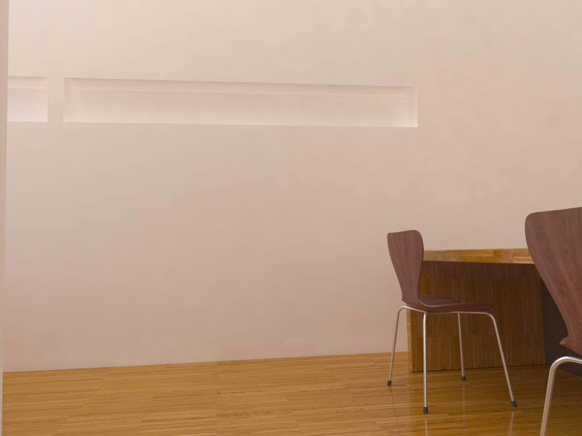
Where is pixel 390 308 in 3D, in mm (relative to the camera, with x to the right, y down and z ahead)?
(601, 550, 3055)

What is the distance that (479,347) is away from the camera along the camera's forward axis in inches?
101

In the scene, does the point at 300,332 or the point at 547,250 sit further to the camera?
the point at 300,332

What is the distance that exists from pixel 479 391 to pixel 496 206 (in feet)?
4.63

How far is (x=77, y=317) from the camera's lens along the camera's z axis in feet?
9.19

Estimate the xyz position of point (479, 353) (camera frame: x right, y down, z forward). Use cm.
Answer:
(96, 69, 257)

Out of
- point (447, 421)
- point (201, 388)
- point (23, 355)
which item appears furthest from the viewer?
point (23, 355)

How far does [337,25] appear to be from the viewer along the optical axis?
3139 mm

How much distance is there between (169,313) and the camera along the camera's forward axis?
287 cm

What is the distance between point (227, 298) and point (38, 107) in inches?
64.3

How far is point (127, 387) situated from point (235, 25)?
2.12 meters

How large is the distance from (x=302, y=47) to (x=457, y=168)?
1232 mm

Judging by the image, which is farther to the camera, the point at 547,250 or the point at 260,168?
the point at 260,168

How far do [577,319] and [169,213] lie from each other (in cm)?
227

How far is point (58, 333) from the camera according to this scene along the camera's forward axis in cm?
278

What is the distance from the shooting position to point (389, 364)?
2.70m

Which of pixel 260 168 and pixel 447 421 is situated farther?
pixel 260 168

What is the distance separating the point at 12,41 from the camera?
2.86 metres

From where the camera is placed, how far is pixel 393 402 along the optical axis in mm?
2026

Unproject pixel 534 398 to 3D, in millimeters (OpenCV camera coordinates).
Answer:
(985, 732, 2038)

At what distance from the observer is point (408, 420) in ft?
5.94

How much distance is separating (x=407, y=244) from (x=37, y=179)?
2069 mm

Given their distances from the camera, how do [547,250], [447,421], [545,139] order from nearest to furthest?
1. [547,250]
2. [447,421]
3. [545,139]
